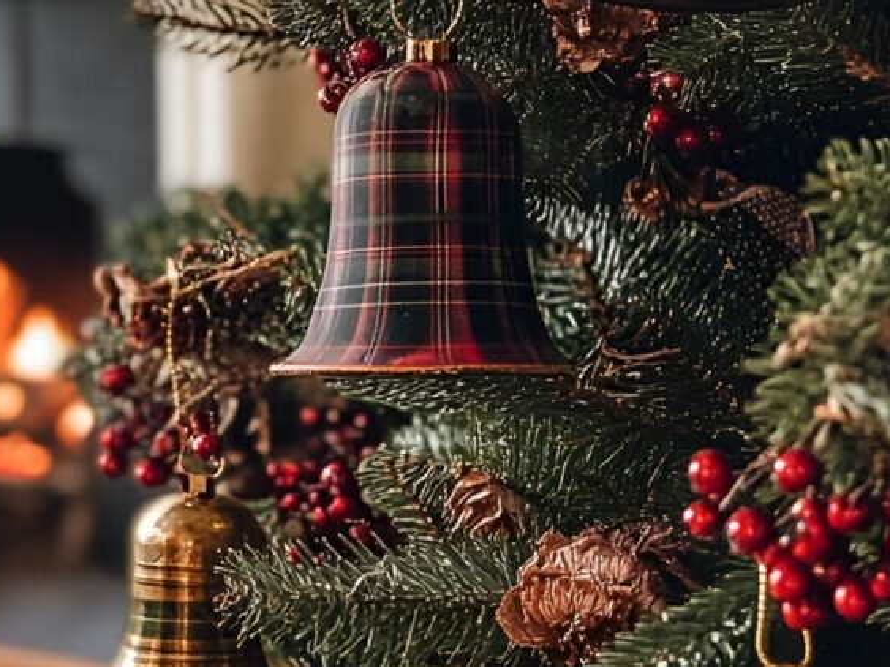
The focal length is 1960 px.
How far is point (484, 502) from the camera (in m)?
0.922
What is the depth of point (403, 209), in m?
0.807
